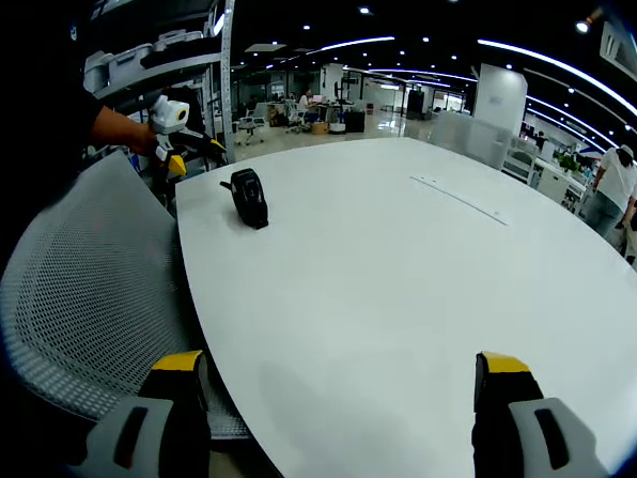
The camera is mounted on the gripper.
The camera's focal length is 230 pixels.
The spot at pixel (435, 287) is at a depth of 27 cm.
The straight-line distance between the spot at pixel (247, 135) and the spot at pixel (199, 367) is 517 cm.
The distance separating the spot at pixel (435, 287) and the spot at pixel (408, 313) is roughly 6 cm.
